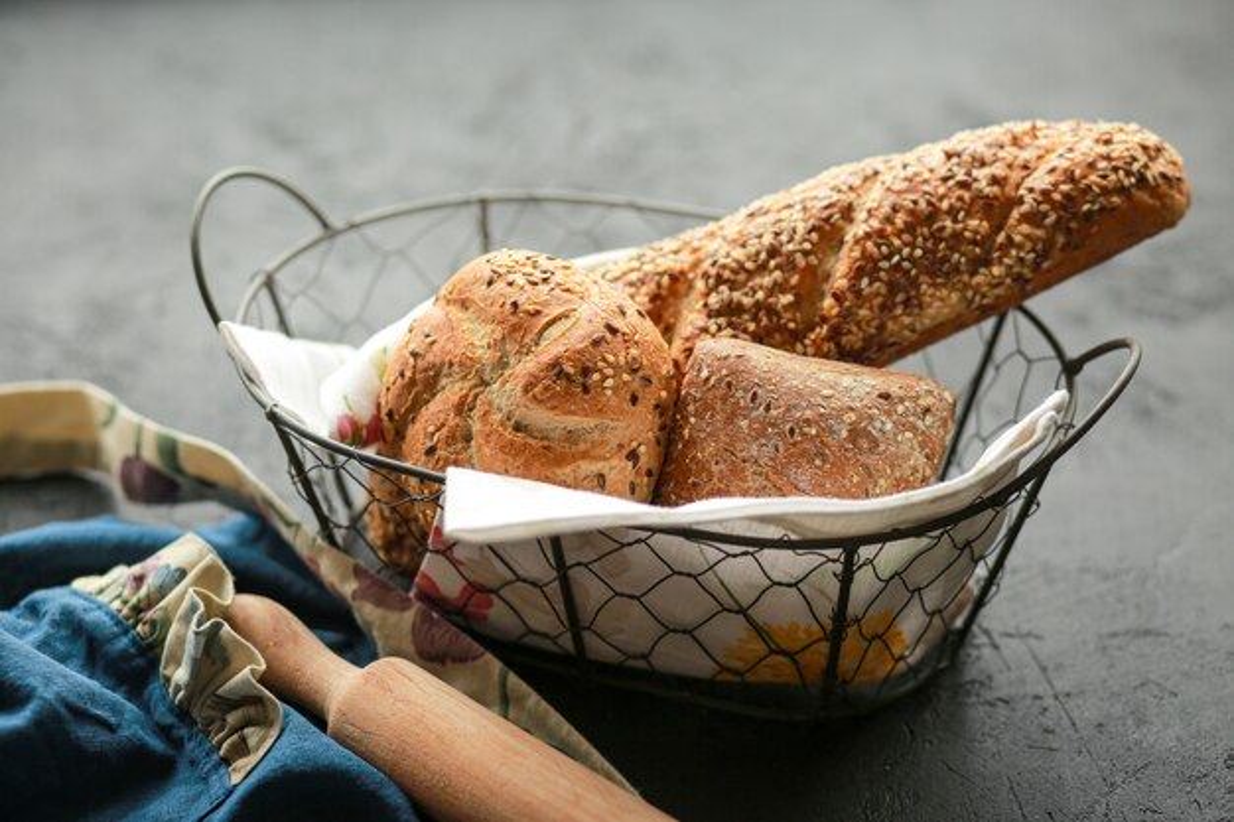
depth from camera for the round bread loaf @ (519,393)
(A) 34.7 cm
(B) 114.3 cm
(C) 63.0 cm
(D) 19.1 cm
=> C
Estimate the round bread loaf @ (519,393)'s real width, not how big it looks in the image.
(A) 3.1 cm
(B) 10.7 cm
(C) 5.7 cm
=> B
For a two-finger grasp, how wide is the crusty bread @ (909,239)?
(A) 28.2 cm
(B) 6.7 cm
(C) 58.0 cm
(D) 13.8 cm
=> B
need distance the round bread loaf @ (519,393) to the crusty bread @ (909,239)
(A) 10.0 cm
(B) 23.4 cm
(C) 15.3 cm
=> C
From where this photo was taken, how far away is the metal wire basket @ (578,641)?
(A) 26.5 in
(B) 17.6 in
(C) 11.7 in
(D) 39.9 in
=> A
